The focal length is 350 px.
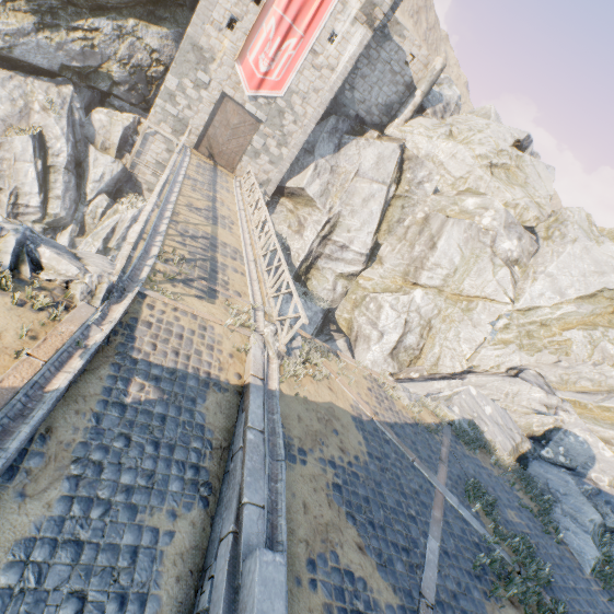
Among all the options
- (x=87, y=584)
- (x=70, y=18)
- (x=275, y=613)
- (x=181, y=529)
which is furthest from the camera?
(x=70, y=18)

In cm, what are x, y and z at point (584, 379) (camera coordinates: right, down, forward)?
(1433, 370, 1865)

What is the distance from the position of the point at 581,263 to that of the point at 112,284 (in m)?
25.5

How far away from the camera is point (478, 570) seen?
25.0ft

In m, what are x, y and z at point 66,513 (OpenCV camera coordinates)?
(-3.17, 2.71, 4.60)

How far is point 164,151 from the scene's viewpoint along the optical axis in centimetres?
2215

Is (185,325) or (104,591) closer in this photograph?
(104,591)

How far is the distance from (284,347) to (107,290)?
4.25m

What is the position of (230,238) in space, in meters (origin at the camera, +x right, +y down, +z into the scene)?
(-3.07, -2.76, 13.76)

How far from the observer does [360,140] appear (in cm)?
2592

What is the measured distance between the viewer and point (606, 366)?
19.1 metres

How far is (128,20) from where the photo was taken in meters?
18.9

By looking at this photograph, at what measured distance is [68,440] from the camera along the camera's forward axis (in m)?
5.13

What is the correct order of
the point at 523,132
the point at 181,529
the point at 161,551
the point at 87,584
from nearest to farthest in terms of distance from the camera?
the point at 87,584 < the point at 161,551 < the point at 181,529 < the point at 523,132

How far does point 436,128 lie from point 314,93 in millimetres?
10245

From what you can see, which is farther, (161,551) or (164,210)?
(164,210)

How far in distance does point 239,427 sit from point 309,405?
213 cm

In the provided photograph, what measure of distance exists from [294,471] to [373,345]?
1689cm

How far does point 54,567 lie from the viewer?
422 cm

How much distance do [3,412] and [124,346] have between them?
2.49 m

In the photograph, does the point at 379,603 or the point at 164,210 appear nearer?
the point at 379,603

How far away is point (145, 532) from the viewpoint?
16.5 ft

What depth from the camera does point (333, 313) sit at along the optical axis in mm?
25730
